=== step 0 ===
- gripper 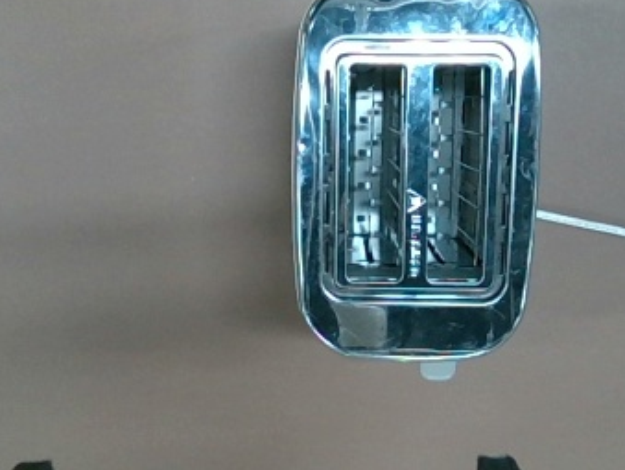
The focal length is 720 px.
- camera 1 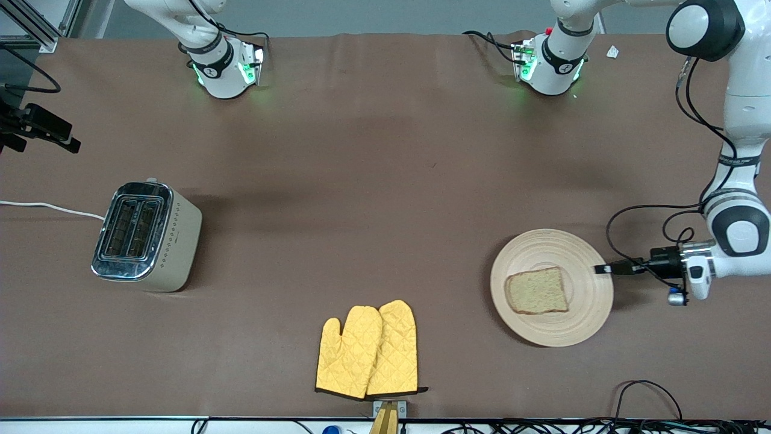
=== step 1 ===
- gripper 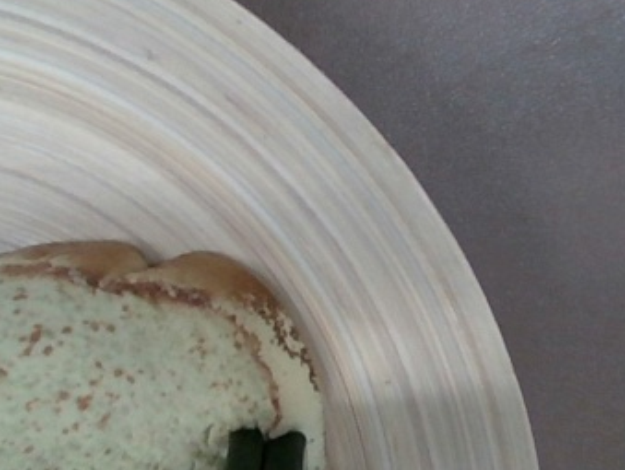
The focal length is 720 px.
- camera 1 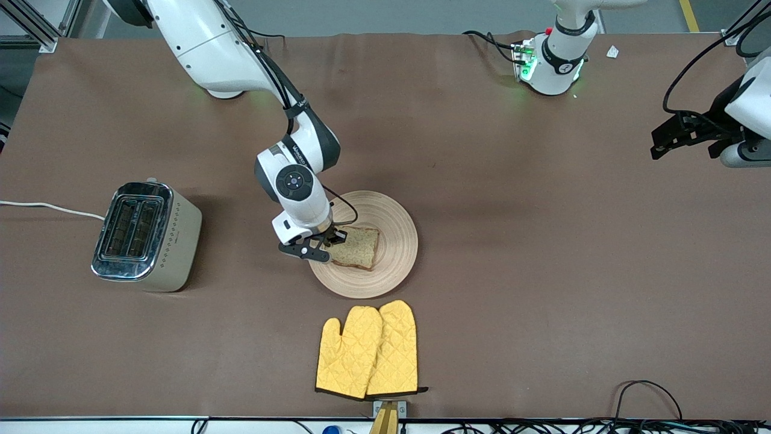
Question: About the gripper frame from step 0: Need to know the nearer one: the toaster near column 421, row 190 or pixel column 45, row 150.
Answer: When the toaster near column 421, row 190 and pixel column 45, row 150 are compared by distance to the camera, the closer is the toaster near column 421, row 190.

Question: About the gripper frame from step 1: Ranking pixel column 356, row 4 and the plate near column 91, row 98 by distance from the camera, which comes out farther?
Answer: Ranking pixel column 356, row 4 and the plate near column 91, row 98 by depth, the farther comes out as pixel column 356, row 4.

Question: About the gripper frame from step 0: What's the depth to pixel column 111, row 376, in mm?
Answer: The distance from the camera to pixel column 111, row 376 comes out to 672 mm.

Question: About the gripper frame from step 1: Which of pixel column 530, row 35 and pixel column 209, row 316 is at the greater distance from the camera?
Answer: Seen from the camera, of pixel column 530, row 35 and pixel column 209, row 316 the further one is pixel column 530, row 35.

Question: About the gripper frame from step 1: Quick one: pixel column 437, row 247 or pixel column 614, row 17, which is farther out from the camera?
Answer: Of pixel column 614, row 17 and pixel column 437, row 247, the more remote from the camera is pixel column 614, row 17.

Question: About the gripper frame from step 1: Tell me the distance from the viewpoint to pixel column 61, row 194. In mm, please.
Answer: The image puts pixel column 61, row 194 at a depth of 163 mm.

